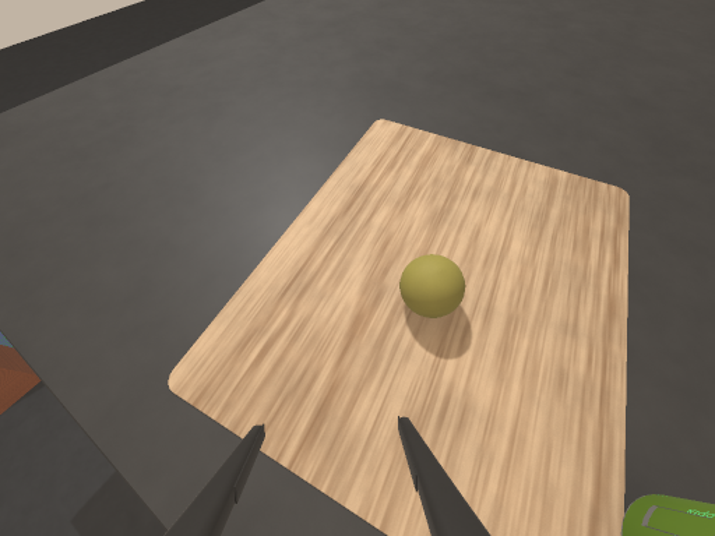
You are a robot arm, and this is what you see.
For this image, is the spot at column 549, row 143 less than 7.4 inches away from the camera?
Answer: no
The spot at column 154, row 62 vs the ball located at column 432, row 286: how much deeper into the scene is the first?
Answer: 12.1 inches
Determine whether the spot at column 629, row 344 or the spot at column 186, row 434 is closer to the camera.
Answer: the spot at column 186, row 434
